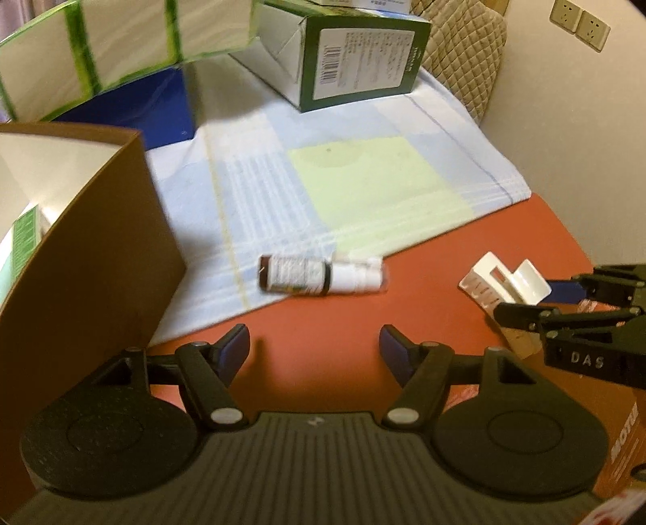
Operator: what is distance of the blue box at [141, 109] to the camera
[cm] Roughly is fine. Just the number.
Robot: 23
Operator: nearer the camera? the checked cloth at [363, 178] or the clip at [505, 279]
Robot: clip
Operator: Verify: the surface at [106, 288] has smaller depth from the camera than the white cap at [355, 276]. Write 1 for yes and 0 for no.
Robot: 1
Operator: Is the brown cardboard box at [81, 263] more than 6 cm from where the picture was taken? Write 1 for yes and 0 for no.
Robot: 1
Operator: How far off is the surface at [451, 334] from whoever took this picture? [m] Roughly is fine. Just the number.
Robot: 0.20
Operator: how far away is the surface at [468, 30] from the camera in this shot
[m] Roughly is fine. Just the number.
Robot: 0.48
